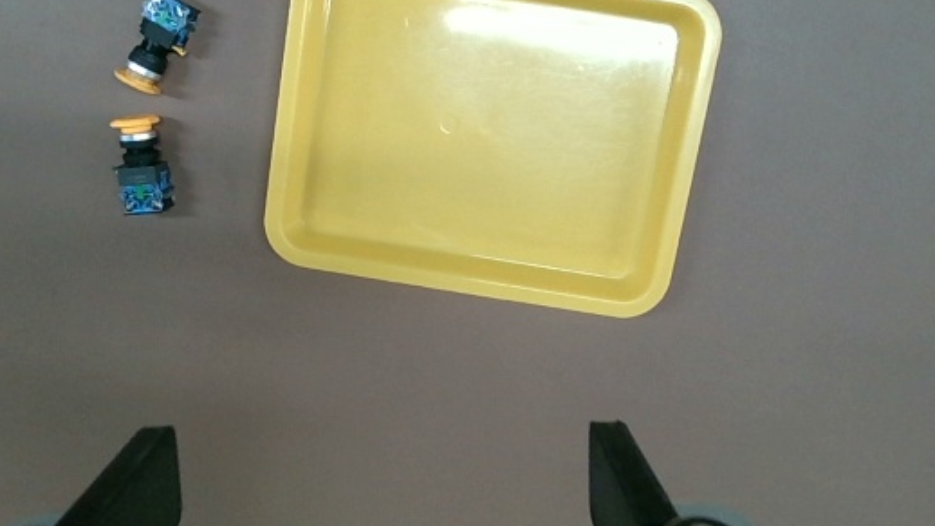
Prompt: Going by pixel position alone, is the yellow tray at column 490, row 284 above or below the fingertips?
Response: above

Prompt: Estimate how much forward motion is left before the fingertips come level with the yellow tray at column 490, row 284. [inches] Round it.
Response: approximately 16 inches

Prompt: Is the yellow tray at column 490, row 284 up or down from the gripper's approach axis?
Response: down

